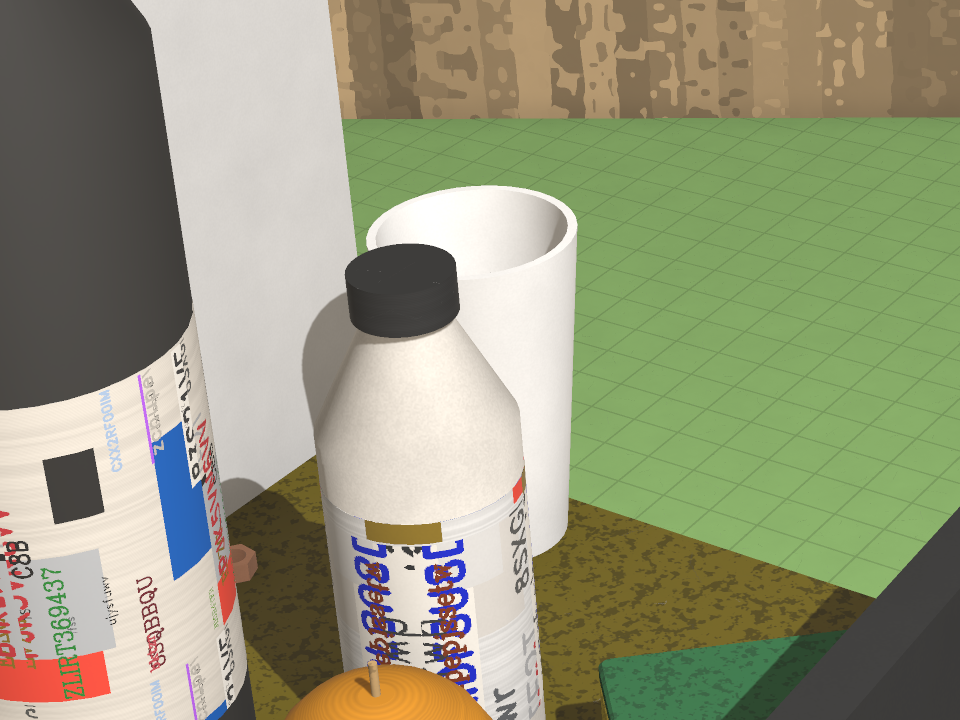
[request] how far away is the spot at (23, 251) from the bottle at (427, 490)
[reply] That's roughly 133 millimeters.
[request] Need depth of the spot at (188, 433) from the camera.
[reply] Depth: 671 millimeters.
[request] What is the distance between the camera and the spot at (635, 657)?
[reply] Its depth is about 725 millimeters.
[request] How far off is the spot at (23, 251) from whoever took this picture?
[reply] It's 616 millimeters away.
